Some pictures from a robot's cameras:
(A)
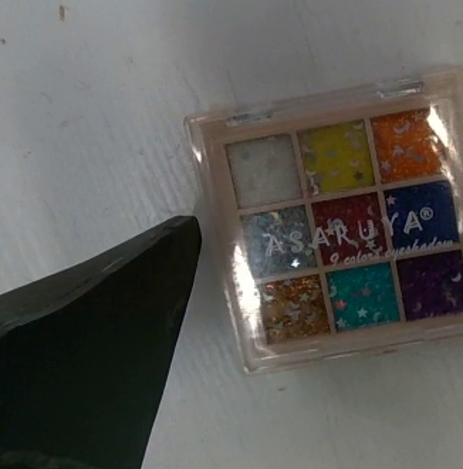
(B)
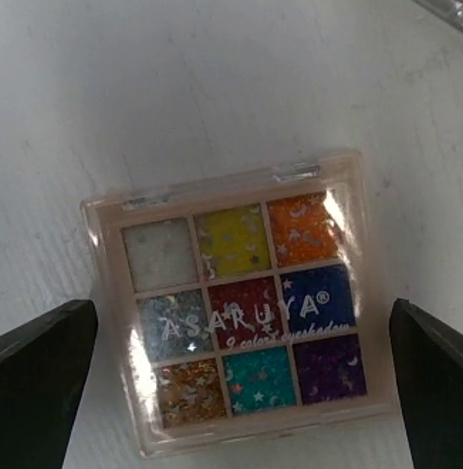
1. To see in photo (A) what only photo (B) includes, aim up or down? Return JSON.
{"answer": "up"}
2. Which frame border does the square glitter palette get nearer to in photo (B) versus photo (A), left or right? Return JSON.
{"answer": "left"}
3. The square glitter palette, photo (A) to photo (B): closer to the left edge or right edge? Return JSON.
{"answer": "left edge"}
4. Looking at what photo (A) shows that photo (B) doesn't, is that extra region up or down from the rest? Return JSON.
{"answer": "down"}
